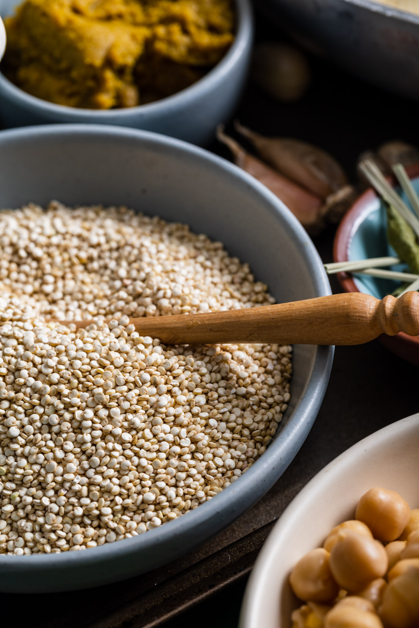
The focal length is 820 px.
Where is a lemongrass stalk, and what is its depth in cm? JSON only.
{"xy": [359, 264], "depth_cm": 19.6}
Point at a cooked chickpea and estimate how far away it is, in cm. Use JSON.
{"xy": [357, 561], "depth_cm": 15.0}
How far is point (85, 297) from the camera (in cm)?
19.9
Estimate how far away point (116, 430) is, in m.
0.173
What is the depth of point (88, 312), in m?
0.196
